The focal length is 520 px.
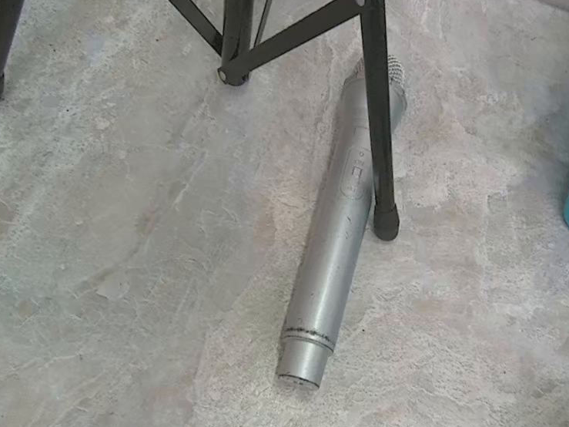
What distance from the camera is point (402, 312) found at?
333mm

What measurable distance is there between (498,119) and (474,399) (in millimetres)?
225

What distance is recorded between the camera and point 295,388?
306 millimetres

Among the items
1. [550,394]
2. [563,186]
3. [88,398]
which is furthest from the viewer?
[563,186]

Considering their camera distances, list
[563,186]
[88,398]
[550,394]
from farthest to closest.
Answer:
[563,186]
[550,394]
[88,398]

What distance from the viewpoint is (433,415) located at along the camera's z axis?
305 millimetres

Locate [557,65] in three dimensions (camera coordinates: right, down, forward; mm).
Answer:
(263, -133, 459)

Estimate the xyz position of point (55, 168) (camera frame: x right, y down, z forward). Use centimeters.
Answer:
(-13.5, -2.5, 35.3)

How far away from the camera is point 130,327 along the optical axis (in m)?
0.314

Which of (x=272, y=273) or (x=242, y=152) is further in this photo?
(x=242, y=152)

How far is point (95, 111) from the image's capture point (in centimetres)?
37.4

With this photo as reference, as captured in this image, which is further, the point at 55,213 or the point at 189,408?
the point at 55,213

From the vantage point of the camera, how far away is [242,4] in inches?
13.06

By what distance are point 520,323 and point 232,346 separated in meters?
0.196

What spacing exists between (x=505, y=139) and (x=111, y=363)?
326 millimetres

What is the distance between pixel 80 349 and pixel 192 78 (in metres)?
0.189

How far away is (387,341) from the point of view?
1.060ft

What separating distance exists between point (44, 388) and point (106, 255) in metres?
0.073

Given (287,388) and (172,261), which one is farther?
(172,261)

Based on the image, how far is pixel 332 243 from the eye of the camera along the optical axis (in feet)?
1.042

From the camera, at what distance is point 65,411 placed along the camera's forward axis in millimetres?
292

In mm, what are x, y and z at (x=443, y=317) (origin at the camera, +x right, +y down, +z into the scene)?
(108, 66, 335)

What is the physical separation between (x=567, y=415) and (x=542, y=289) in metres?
0.084
